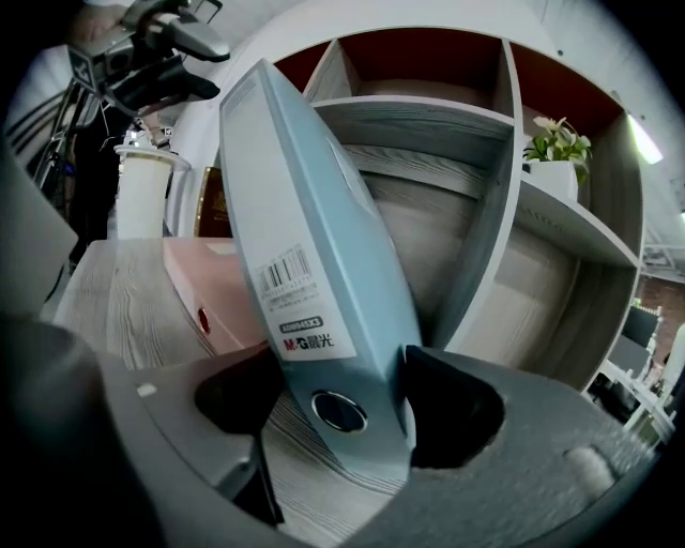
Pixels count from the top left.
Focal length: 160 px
Farther one, the spot at [397, 226] or the blue binder located at [311, 247]? Answer: the spot at [397, 226]
Depth to the spot at [412, 227], please. Use centimeters. Answer: 27.5cm
Is the spot at [458, 194] or the spot at [371, 183] the nearer one? Answer: the spot at [458, 194]
Depth to the spot at [472, 195], please. Use centimeters. Answer: 21.1cm
How far into the scene is the spot at [376, 122], counting from the camera? Use centimeters. Answer: 18.8cm
What distance is the spot at [460, 272] from the camera at? Use centimeters. Answer: 20.3cm
